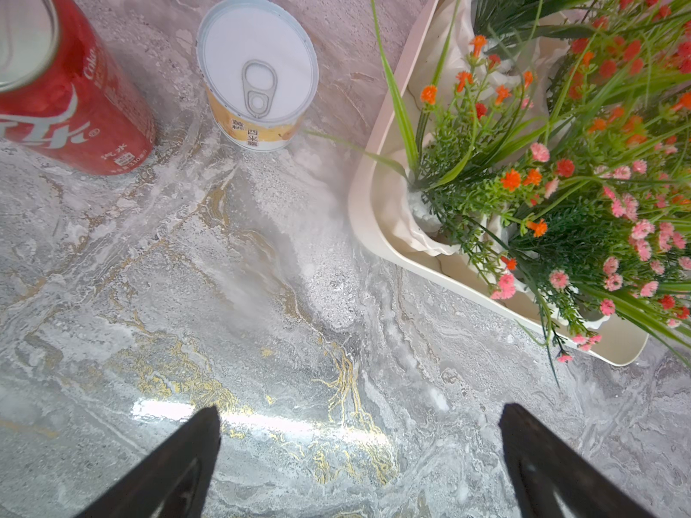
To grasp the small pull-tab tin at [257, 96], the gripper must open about 0.8 inches.
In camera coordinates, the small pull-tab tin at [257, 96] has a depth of 7.4 inches.
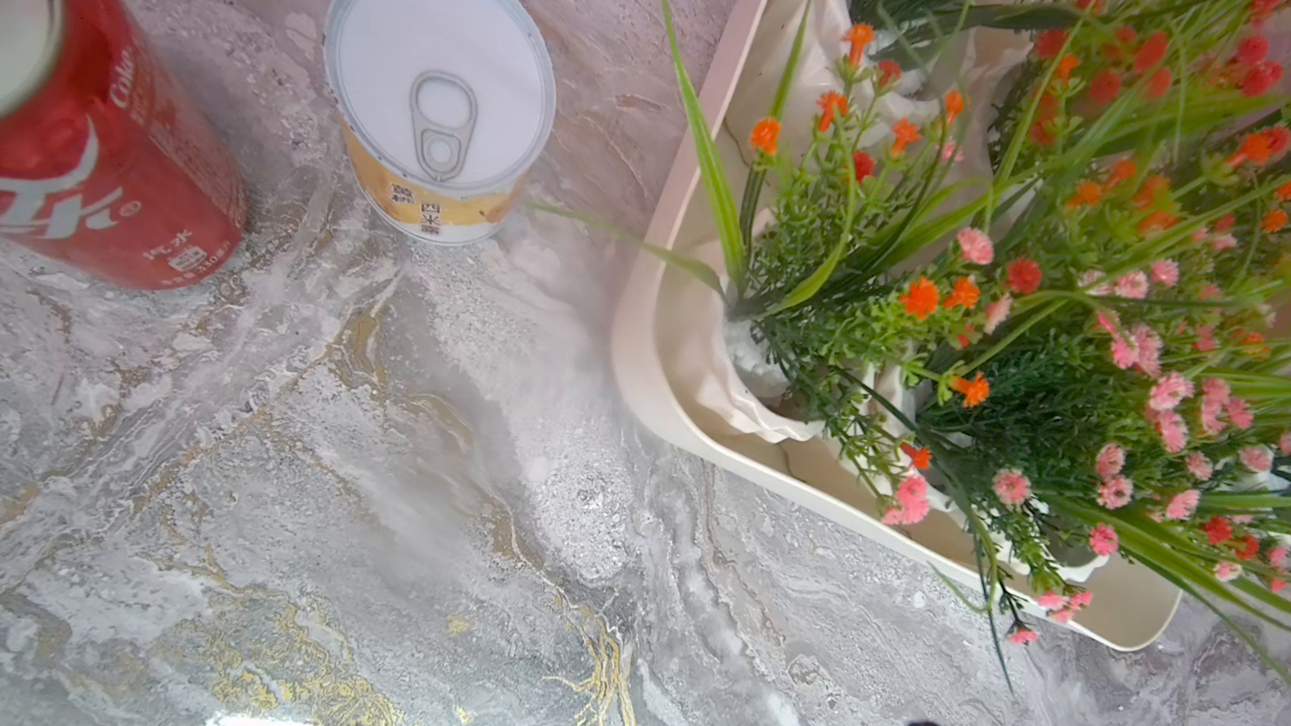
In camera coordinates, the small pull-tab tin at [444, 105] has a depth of 7.4 inches.
